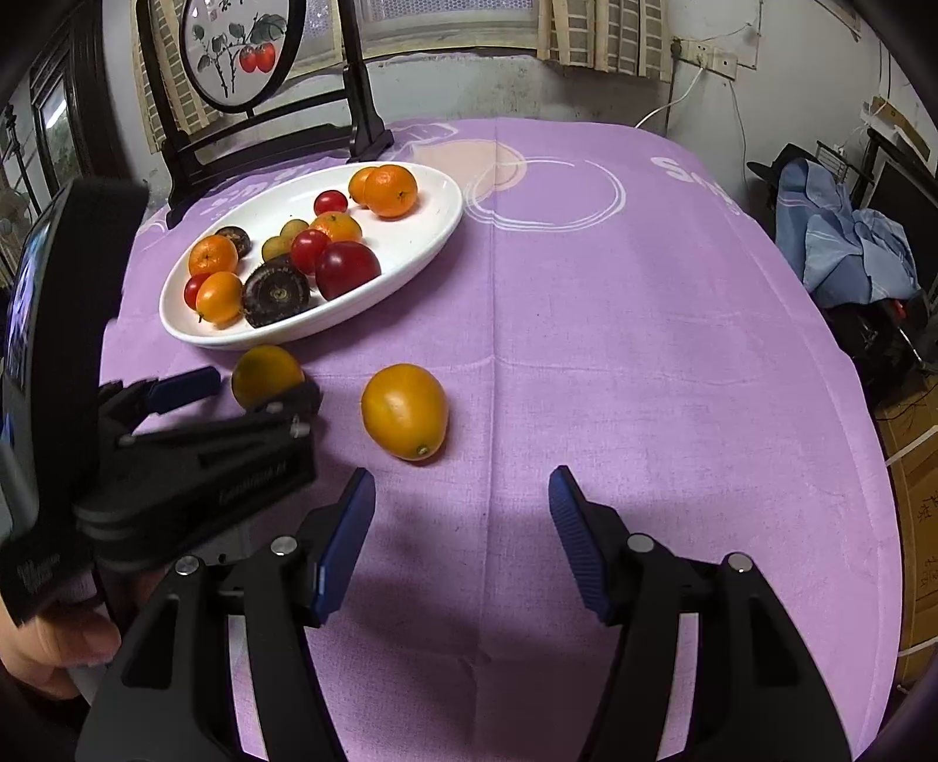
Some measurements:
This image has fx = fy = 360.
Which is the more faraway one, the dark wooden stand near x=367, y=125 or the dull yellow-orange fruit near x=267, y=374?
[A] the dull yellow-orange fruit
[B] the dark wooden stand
[B] the dark wooden stand
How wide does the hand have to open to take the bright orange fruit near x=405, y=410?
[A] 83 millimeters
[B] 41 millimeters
[B] 41 millimeters
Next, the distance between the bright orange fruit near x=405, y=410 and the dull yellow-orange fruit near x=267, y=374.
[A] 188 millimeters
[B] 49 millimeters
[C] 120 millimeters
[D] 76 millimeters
[D] 76 millimeters
